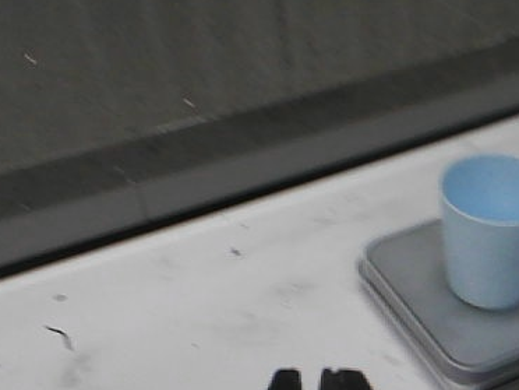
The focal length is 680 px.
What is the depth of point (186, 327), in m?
0.53
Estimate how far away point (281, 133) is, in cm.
62.0
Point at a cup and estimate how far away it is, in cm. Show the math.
Location: (500, 199)
Edge pixels: (500, 155), (500, 309)
Apparent size = 309 - 155 = 154 px
True size ≈ 10.3 cm
Depth = focal length × true size / apparent size = 680 × 10.3 / 154 = 45.5 cm
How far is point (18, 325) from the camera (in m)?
0.54
